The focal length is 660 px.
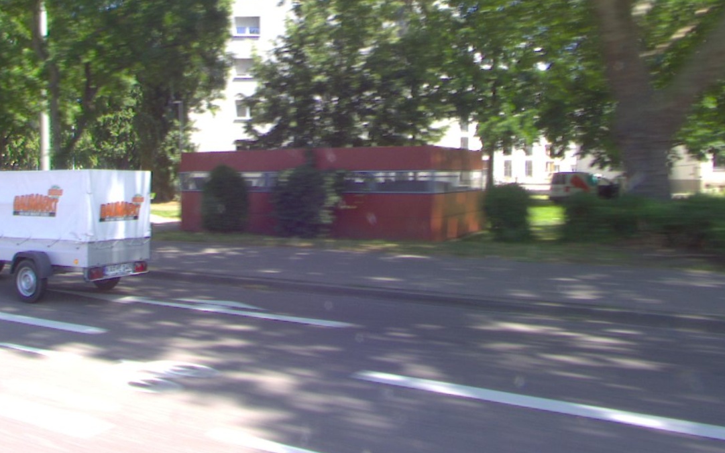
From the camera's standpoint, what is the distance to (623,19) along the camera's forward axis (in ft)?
44.2

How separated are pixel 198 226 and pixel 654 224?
1193 centimetres

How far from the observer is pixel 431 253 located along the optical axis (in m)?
12.3

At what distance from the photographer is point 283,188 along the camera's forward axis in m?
15.5

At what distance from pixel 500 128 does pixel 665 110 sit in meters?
19.0

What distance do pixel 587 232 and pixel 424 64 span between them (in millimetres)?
9868

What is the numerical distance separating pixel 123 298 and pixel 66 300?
728 millimetres

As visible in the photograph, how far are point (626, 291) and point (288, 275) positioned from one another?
4.55 metres

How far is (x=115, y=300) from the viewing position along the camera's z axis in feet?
27.6

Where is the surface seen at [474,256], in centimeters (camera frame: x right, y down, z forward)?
(191, 50, 1198)

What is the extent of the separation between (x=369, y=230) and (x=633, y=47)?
696 cm

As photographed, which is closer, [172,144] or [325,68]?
[325,68]

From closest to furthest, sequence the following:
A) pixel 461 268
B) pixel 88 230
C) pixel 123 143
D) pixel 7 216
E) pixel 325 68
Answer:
pixel 88 230 → pixel 7 216 → pixel 461 268 → pixel 325 68 → pixel 123 143

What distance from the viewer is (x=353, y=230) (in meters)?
16.9

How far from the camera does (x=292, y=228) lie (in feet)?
52.7

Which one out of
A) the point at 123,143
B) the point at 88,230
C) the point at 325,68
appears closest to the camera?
the point at 88,230

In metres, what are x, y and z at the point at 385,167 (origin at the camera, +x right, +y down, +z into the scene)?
(0.55, -1.39, 16.43)

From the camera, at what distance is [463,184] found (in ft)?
59.5

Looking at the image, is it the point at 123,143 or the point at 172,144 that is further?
the point at 123,143

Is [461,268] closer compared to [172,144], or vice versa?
[461,268]

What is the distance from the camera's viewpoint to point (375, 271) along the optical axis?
10531 mm

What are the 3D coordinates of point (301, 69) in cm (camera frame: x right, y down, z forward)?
(-258, -636, 2734)

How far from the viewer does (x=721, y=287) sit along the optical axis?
9392 mm
